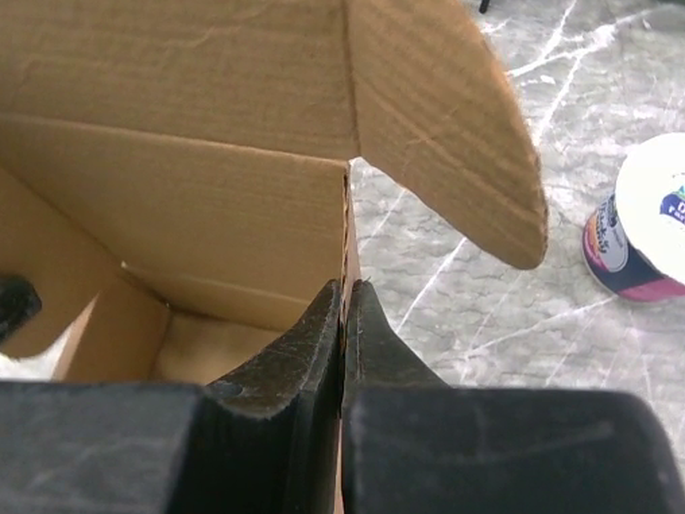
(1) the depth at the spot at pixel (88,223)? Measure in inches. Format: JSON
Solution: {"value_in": 7.0}
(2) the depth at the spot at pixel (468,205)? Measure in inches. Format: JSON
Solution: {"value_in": 3.9}
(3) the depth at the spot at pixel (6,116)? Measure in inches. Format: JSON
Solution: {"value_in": 5.0}
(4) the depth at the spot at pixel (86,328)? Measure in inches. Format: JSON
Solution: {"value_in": 8.4}
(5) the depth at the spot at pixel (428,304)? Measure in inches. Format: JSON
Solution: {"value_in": 10.7}
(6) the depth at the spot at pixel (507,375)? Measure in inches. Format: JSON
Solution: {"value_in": 10.3}
